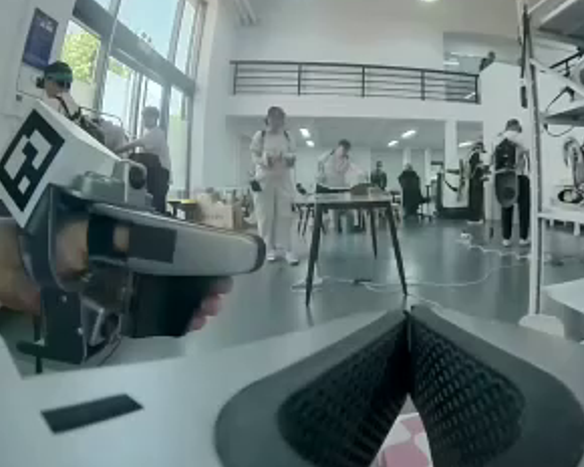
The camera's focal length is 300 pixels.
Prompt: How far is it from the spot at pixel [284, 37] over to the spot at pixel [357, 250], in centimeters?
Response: Roughly 492.2 cm.

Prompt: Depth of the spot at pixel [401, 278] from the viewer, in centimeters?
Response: Close to 226.5 cm.

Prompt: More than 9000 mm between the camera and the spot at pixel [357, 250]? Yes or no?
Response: No

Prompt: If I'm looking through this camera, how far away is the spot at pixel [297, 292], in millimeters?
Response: 2616 mm.

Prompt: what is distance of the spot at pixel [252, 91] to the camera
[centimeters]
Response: Somewhere near 627.9 cm.

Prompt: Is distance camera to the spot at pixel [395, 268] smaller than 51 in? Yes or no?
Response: No

